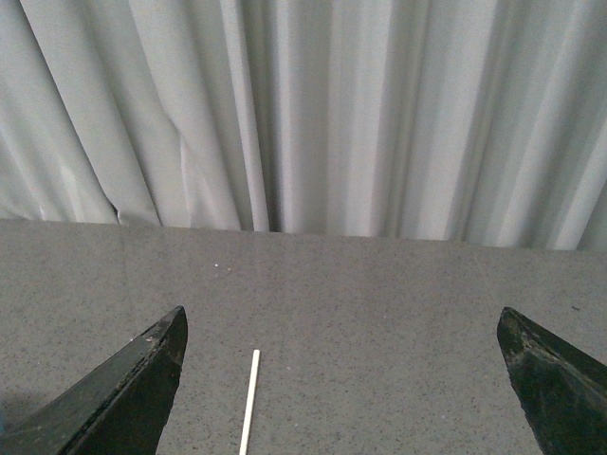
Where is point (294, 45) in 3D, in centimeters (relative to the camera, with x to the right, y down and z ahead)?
(-1.3, -26.4, 53.2)

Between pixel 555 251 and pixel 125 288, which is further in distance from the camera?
pixel 555 251

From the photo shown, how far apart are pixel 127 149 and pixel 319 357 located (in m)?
0.470

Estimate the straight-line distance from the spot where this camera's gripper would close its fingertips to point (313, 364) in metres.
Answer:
0.366

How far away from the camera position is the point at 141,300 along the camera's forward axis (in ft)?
1.772

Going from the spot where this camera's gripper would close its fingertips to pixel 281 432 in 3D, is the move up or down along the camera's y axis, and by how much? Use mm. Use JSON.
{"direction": "down", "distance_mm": 176}

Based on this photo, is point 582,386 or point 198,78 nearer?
point 582,386

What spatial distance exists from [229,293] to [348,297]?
0.172m

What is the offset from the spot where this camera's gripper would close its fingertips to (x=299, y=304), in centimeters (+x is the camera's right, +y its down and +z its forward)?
(-1.4, 7.9, 43.0)

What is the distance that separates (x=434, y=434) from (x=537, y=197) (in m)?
0.450

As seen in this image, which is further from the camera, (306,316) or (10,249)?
(10,249)

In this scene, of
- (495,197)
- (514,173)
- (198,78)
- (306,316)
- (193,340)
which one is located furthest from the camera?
(495,197)

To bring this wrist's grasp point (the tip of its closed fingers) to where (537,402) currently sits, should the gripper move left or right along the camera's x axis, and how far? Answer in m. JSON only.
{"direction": "right", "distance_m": 0.045}

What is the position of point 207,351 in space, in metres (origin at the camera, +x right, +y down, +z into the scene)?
(-0.118, 0.145, 0.459)

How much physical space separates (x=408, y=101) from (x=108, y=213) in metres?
0.573

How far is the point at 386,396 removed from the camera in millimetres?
404

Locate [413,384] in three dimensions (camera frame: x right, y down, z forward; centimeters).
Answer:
(12.1, 16.9, 41.6)

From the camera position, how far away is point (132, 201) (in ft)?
2.242

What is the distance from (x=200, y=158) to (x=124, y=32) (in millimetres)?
208

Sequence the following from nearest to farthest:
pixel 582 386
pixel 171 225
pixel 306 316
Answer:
pixel 582 386
pixel 306 316
pixel 171 225

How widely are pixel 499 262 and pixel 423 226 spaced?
0.461ft

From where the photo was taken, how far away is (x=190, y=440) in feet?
1.194

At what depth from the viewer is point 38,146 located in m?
0.665

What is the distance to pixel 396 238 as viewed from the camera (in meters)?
0.735

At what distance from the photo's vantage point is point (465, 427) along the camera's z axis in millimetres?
373

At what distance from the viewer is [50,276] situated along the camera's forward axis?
0.589 m

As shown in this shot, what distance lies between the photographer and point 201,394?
0.408 meters
